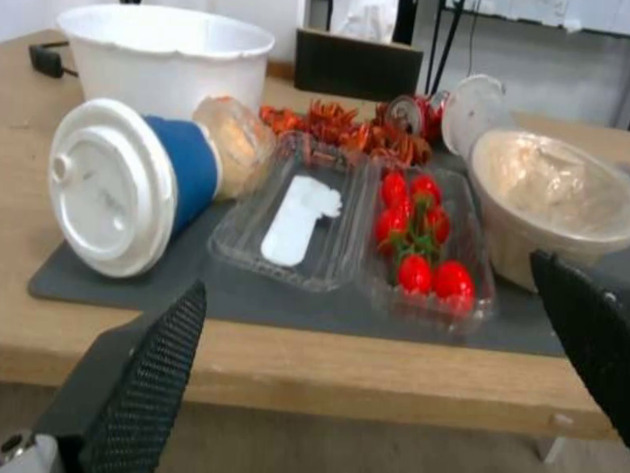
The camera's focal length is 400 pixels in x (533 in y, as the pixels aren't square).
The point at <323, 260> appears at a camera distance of 29.6 cm.
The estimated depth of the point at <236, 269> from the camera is 29.4 cm.
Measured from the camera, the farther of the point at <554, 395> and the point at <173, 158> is the point at <173, 158>.
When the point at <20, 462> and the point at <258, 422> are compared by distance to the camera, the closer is the point at <20, 462>.
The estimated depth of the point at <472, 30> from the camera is 267.5 cm.
